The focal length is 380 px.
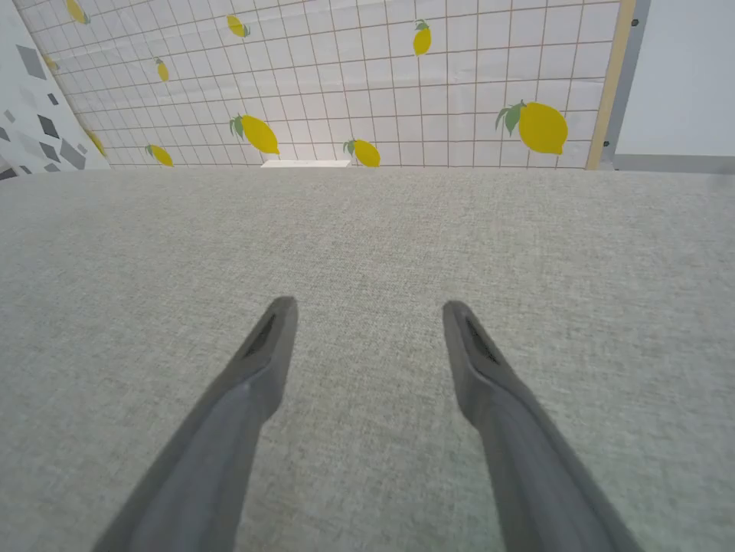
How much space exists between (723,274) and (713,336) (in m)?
0.037

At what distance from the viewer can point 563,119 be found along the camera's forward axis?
638 mm

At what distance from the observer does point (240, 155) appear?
36.18 inches

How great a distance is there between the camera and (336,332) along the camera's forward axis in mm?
143

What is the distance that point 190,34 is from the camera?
75.2 cm

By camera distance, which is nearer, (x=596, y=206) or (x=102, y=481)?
(x=102, y=481)

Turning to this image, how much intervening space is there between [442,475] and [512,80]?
0.682 m

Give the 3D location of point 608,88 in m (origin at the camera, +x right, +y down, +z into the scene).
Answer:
(0.375, -0.291, 0.588)

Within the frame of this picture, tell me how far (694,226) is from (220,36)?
850 millimetres

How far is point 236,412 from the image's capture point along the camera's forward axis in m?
0.072

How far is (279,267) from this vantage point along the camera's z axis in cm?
18.3

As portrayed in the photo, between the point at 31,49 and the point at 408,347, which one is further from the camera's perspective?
the point at 31,49

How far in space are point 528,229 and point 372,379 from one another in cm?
10.9

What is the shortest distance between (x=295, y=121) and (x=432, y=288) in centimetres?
75.9

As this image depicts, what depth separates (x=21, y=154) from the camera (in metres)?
1.209

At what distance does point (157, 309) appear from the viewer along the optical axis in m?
0.169

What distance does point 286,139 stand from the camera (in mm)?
845

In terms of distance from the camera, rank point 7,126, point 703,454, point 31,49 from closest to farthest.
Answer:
1. point 703,454
2. point 31,49
3. point 7,126

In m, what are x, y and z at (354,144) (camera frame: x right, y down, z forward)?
(-0.026, -0.278, 0.800)

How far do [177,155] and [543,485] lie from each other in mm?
1133

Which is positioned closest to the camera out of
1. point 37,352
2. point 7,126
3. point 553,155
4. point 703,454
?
point 703,454

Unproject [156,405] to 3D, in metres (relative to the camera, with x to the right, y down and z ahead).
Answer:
(-0.073, 0.045, 0.127)

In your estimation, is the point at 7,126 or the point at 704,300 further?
the point at 7,126
